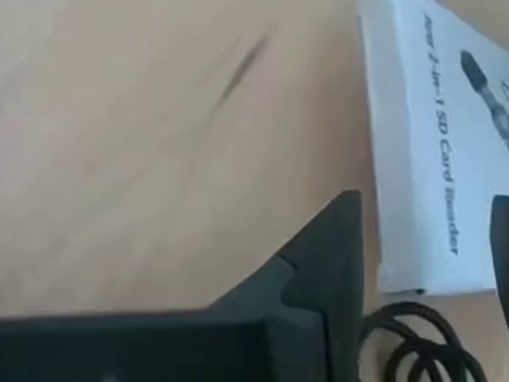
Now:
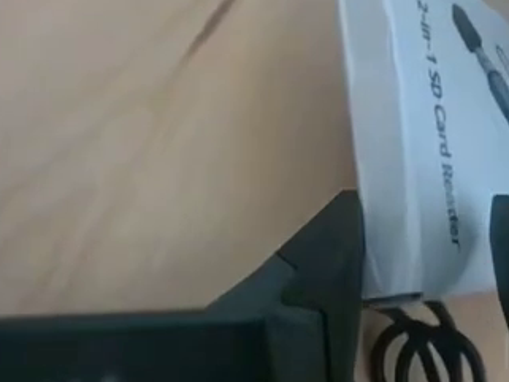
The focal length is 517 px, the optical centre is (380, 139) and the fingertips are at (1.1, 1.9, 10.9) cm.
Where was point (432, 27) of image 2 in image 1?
[441, 75]
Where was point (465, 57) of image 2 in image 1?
[471, 96]
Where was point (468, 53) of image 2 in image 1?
[474, 91]
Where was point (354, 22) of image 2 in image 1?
[379, 78]
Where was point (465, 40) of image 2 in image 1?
[471, 81]
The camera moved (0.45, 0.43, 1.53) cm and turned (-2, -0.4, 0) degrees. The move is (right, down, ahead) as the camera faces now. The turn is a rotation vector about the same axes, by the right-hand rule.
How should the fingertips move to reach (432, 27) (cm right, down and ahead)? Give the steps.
Same point in image 1: (441, 75)
Lens distortion: small
Without the rotation = (441, 75) rotated by (2, 0.4, 0) degrees = (445, 57)
Parallax in y = 57 − 27 = 30 px
Pixels from centre = 57 − 139 = -82 px
Depth = (focal length × move down − pixels from centre × move ahead) / parallax = (517 × 0.43 − (-82) × 1.53) / 30 = (222.31 − (-125.46)) / 30 = 347.77 / 30 = 11.6 cm
Right of the camera = (x − centre x) × depth / focal length = (432 − 380) × 11.6 / 517 = 1.2 cm
Down from the camera = (y − centre y) × depth / focal length = (27 − 139) × 11.6 / 517 = -2.5 cm
From the fingertips = (right, down, depth) − fingertips = (1.2, -2.5, 11.6) − (1.1, 1.9, 10.9) = (0.1, -4.4, 0.7) cm
Would the fingertips close on that exact spot? no
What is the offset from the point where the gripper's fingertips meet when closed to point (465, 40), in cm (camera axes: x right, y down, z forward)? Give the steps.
Same point in image 1: (471, 81)
Lens distortion: small
Without the rotation = (471, 81) rotated by (2, 0.4, 0) degrees = (475, 63)
Parallax in y = 63 − 40 = 23 px
Pixels from centre = 63 − 139 = -76 px
Depth = (focal length × move down − pixels from centre × move ahead) / parallax = (517 × 0.43 − (-76) × 1.53) / 23 = (222.31 − (-116.28)) / 23 = 338.59 / 23 = 14.7 cm
Right of the camera = (x − centre x) × depth / focal length = (465 − 380) × 14.7 / 517 = 2.4 cm
Down from the camera = (y − centre y) × depth / focal length = (40 − 139) × 14.7 / 517 = -2.8 cm
From the fingertips = (right, down, depth) − fingertips = (2.4, -2.8, 14.7) − (1.1, 1.9, 10.9) = (1.3, -4.7, 3.8) cm
Would the fingertips close on that exact spot? no
